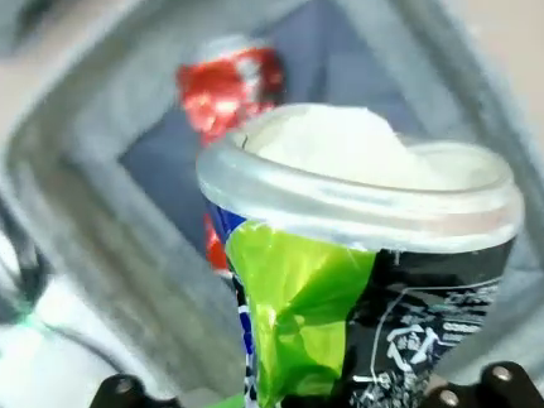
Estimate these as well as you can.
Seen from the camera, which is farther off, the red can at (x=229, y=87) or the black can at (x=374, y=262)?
The farther one is the red can.
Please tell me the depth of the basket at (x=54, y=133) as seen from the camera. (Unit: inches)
Estimated at 9.8 inches.
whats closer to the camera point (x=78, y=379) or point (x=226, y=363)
Point (x=226, y=363) is closest.
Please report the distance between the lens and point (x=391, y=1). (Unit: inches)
Maybe 9.0 inches.
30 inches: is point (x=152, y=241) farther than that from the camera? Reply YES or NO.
NO.
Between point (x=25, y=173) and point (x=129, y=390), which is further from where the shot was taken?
I'd go with point (x=25, y=173).
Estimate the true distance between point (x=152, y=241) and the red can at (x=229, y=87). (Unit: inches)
Around 4.7 inches, point to point.
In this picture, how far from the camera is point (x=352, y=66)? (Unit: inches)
Roughly 10.0 inches.
